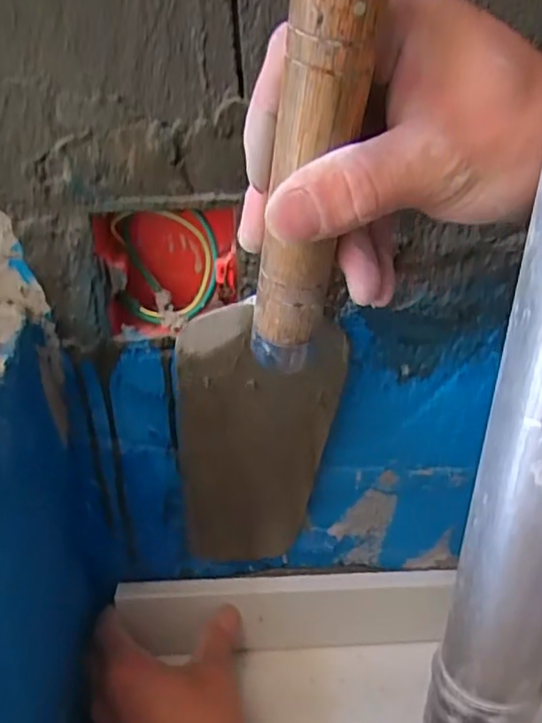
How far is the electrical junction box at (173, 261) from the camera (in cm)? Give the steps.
Edges: (96, 256), (237, 257)
Physical size ~ 8.3 cm
Apparent size = sqrt((237 - 96)**2 + (257 - 256)**2) = 141 px
Focal length ~ 630 px
Distance = focal length * physical size / apparent size = 630 * 8.3 / 141 = 37.1 cm
